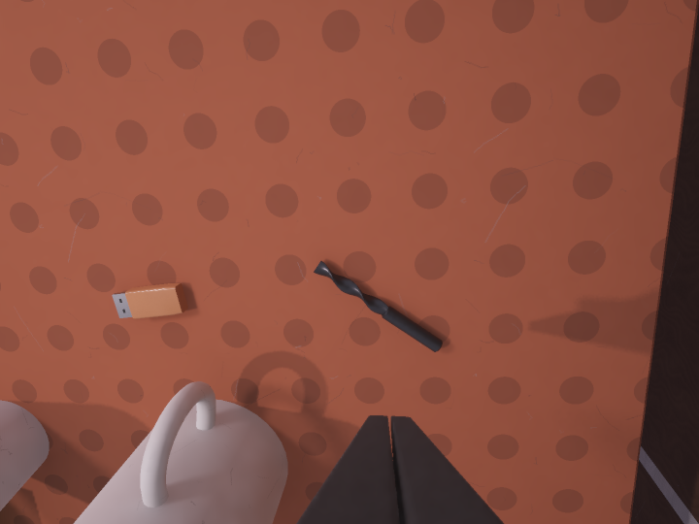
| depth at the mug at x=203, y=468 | 20.7 cm |
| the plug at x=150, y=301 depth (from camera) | 23.1 cm |
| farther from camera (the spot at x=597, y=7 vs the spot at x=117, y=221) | the spot at x=117, y=221 |
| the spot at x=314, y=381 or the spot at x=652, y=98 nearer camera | the spot at x=652, y=98 |
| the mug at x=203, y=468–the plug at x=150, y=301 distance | 8.9 cm |
